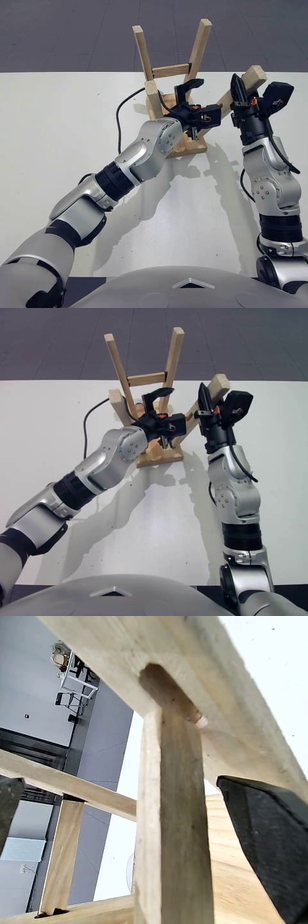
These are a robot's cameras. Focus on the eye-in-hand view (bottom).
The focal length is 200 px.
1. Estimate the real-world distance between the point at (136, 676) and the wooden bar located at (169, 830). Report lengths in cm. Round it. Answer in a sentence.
The segment joining the point at (136, 676) and the wooden bar located at (169, 830) has a length of 5 cm.
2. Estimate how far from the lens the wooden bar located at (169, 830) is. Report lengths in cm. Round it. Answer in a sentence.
The wooden bar located at (169, 830) sits 7 cm from the camera.
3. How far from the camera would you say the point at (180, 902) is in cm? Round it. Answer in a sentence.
Measured from the camera, the point at (180, 902) is 6 cm away.
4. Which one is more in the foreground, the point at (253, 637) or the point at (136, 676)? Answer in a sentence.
Between the point at (253, 637) and the point at (136, 676), the one closer to the camera is the point at (136, 676).
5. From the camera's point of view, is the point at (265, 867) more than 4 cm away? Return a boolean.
True
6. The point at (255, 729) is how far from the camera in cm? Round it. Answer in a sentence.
Along the camera's viewing axis, the point at (255, 729) is 8 cm out.
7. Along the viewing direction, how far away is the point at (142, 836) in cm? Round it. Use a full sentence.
The distance from the camera to the point at (142, 836) comes out to 7 cm.
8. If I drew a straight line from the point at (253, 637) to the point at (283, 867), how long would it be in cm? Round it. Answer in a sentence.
Going straight from the point at (253, 637) to the point at (283, 867) covers 29 cm.
